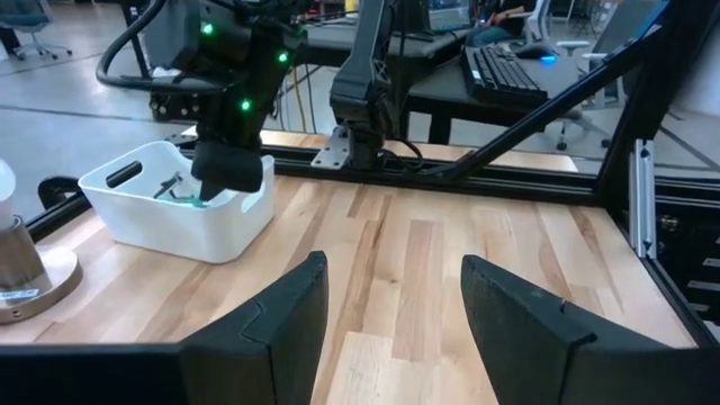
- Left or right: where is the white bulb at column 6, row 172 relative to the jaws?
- left
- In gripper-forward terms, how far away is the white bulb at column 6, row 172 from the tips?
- about 21.4 centimeters
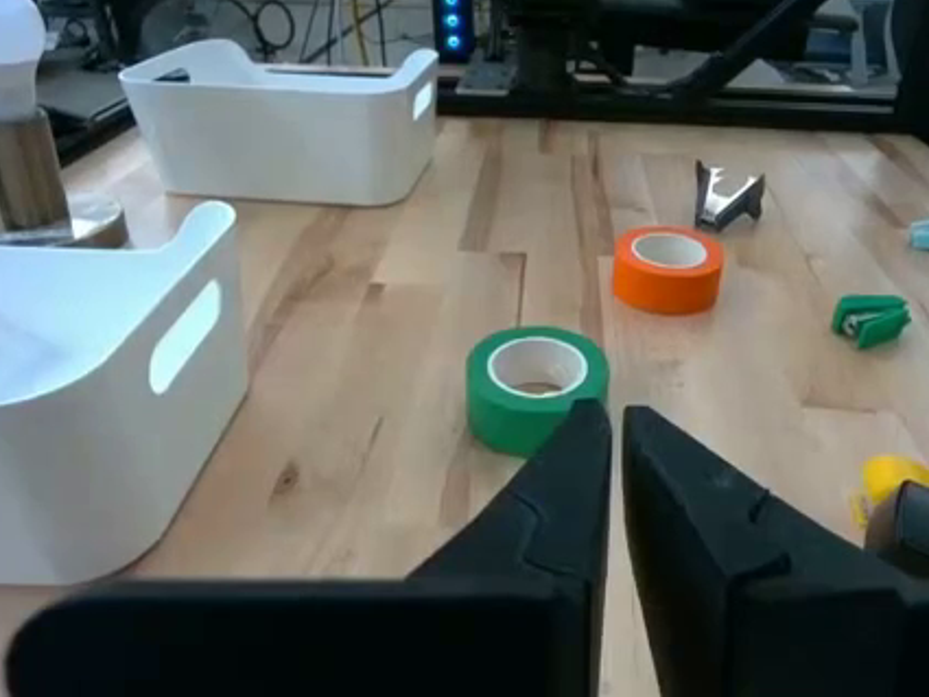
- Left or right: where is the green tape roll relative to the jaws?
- left
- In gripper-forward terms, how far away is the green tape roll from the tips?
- about 19.6 centimeters
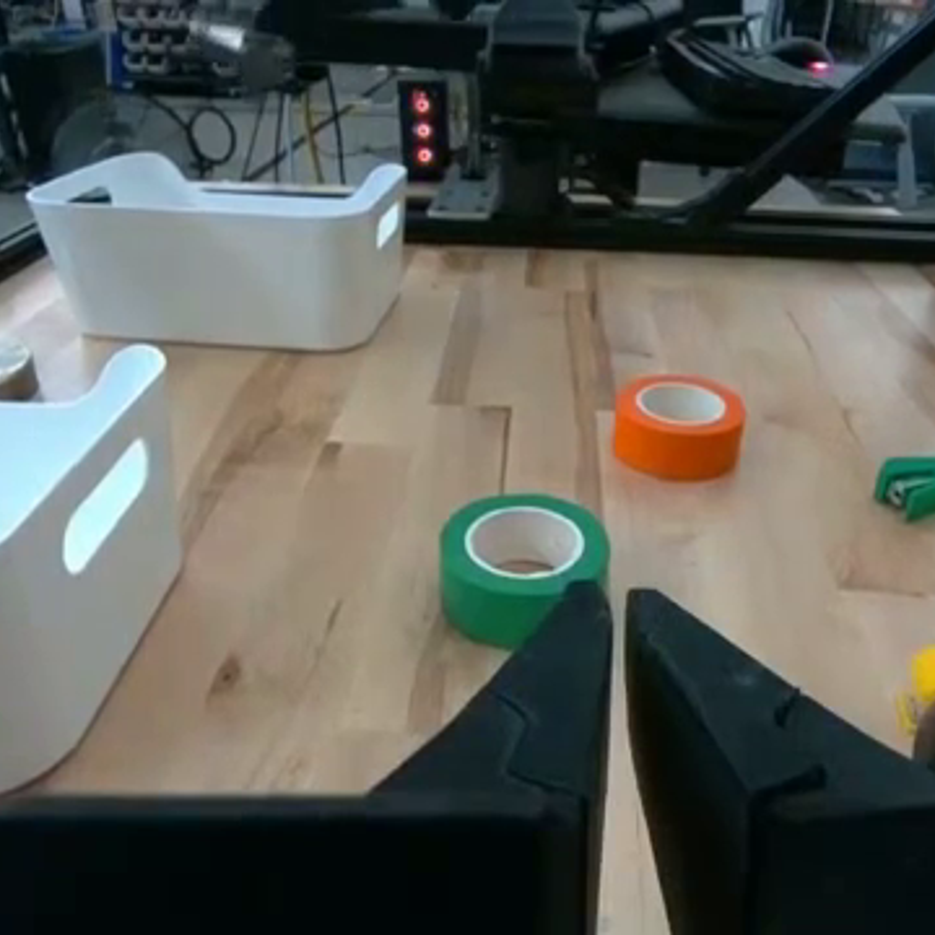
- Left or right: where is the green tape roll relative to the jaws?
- left
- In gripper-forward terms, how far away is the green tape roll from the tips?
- about 19.6 centimeters
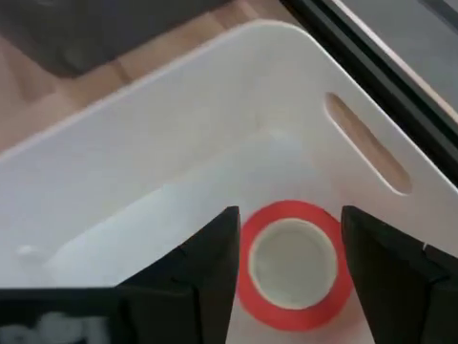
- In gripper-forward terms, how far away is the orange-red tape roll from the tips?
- about 0.8 centimeters
